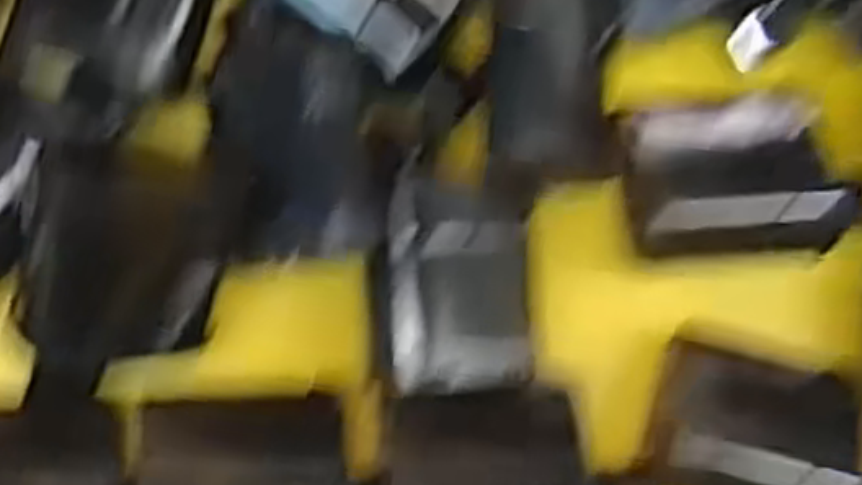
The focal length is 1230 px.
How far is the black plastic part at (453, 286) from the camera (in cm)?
25.1
